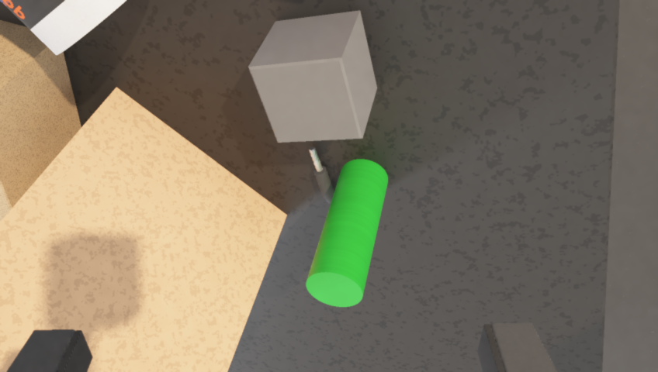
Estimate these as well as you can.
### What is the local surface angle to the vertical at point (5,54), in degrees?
0 degrees

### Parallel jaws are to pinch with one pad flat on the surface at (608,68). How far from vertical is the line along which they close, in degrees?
2 degrees

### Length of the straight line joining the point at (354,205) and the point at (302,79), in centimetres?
9 cm

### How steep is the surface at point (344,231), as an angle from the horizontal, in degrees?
90 degrees

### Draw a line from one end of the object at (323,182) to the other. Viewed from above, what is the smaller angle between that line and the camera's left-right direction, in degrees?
74 degrees

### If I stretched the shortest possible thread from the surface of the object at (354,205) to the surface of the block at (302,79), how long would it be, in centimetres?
5 cm

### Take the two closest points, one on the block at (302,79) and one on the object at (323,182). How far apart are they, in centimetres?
4 cm

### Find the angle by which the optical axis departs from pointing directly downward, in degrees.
47 degrees

